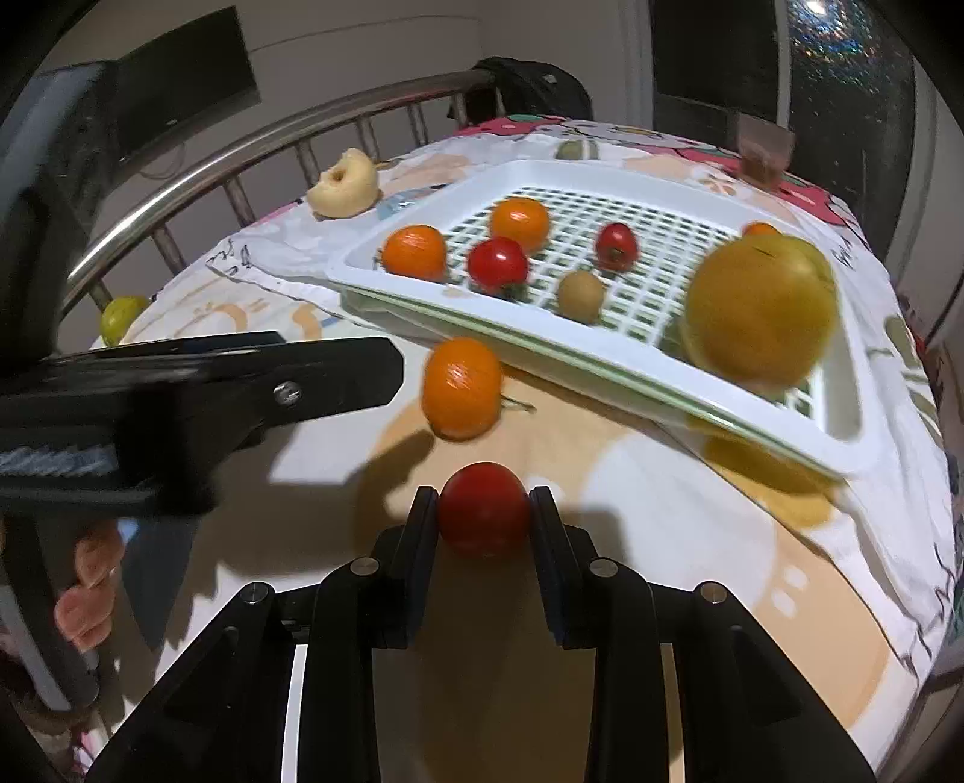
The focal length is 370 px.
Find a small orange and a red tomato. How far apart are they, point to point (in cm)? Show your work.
Small orange: pixel (463, 373), depth ≈ 13.7 cm
Red tomato: pixel (483, 504), depth ≈ 10.7 cm
Gap across the image ≈ 4.2 cm
Depth gap = 13.7 - 10.7 = 3.0 cm
Total distance = √(gap across the image² + depth gap²) = √(4.2² + 3.0²) = 5.2 cm
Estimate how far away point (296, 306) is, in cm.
24.7
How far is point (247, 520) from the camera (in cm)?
14.3
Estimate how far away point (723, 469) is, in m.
0.13
